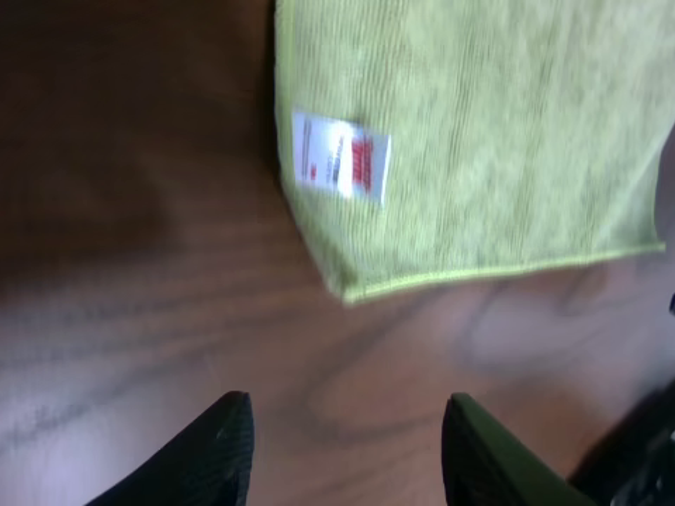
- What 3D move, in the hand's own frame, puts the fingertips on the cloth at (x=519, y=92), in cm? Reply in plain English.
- About 8.1 cm right, 4.7 cm up and 14.8 cm forward.
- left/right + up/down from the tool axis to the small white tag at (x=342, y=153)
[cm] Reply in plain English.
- 0.0 cm right and 3.5 cm up in the gripper's own frame.
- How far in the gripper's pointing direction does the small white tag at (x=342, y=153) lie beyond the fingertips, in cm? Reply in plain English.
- 8.1 cm in the pointing direction.
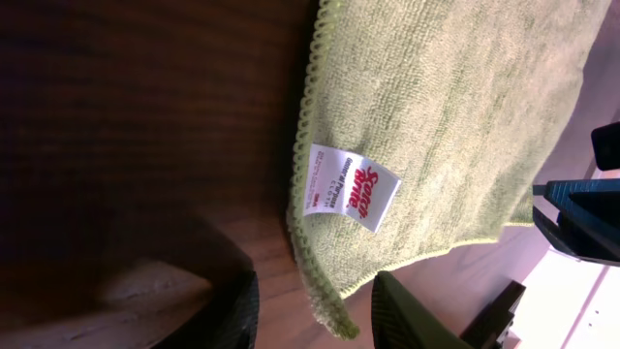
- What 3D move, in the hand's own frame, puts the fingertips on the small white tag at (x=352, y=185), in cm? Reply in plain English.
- About 1.4 cm right, 2.4 cm up and 2.0 cm forward.
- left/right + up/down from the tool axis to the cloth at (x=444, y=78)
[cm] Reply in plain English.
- 5.3 cm right and 5.2 cm up in the gripper's own frame.
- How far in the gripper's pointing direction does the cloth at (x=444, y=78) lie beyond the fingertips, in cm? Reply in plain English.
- 5.9 cm in the pointing direction.
